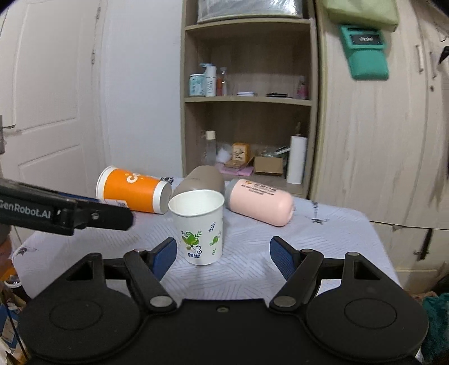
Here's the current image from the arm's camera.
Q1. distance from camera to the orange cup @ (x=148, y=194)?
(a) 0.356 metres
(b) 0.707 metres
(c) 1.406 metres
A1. a

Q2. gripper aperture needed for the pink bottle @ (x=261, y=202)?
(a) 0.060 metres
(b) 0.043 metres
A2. a

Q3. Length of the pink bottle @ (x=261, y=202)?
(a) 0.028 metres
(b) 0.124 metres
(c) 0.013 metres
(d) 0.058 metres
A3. b

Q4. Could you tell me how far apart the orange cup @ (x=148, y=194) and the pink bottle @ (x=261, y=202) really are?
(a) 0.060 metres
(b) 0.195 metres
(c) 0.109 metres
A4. b

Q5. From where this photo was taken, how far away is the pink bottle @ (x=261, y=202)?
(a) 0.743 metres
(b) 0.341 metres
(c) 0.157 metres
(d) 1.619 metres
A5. b

